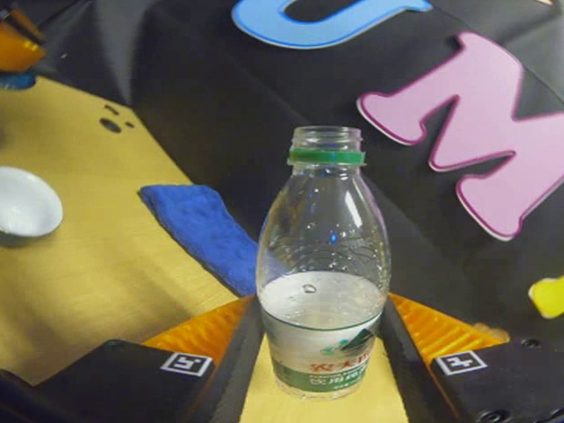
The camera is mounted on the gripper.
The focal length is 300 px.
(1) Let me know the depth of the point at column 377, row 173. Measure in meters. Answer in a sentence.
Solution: Measured from the camera, the point at column 377, row 173 is 0.502 meters away.
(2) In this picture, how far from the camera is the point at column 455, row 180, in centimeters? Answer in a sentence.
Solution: The point at column 455, row 180 has a depth from the camera of 45.6 centimeters.
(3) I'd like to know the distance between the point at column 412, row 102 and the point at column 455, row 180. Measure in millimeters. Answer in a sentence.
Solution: The estimated distance from the point at column 455, row 180 to the point at column 412, row 102 is 178 millimeters.
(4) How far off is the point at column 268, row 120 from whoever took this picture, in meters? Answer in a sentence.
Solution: Relative to the camera, the point at column 268, row 120 sits at a depth of 0.560 meters.
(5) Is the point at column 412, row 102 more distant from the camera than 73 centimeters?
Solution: No
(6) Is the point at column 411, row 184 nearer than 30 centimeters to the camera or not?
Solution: No
